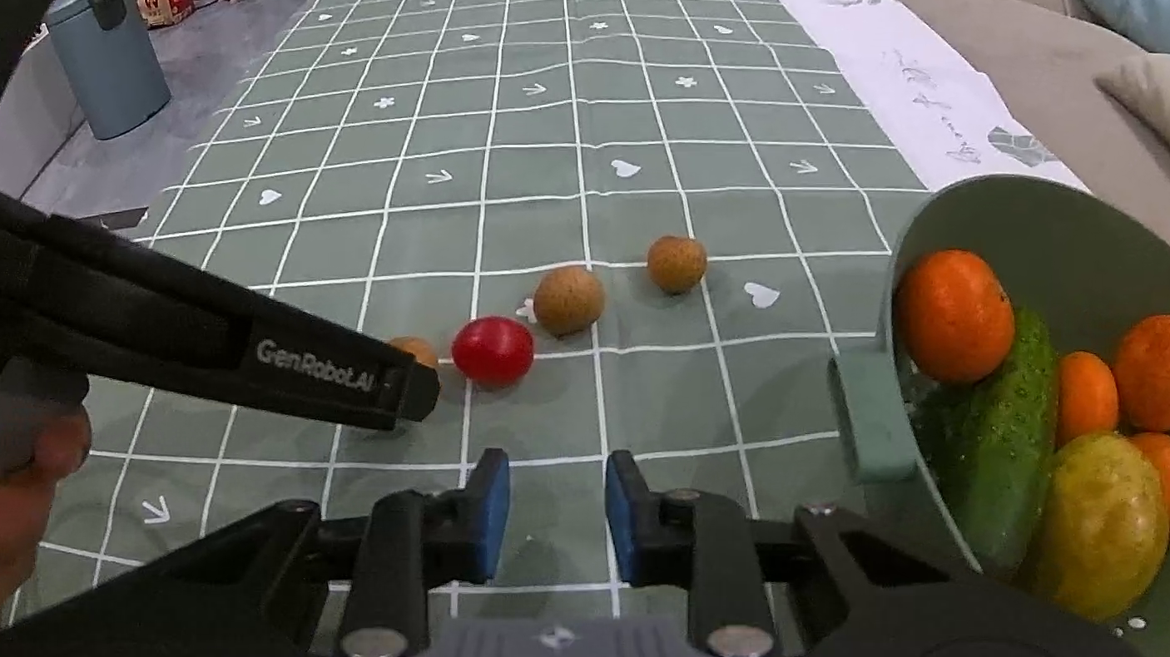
**width of the red fruit at pixel [492, 351] more than 10 millimetres?
(A) Yes (B) No**
A

**In the image, is the red fruit at pixel [492, 351] down or up with respect to the cucumber at pixel [991, 475]?
(A) down (B) up**
B

**Horizontally in the photo, is the path from the red fruit at pixel [492, 351] to the orange at pixel [954, 309] to the right or to the left?
(A) left (B) right**
B

**Measured against the cucumber at pixel [991, 475], does the red fruit at pixel [492, 351] sit left or right in the frame?
(A) right (B) left**
B

**Depth relative to the camera, the red fruit at pixel [492, 351] vs the cucumber at pixel [991, 475]: closer or farther?
(A) closer (B) farther**
B

**Is the orange at pixel [954, 309] down or up from the cucumber at pixel [991, 475] as it appears in the image?
(A) down (B) up**
B

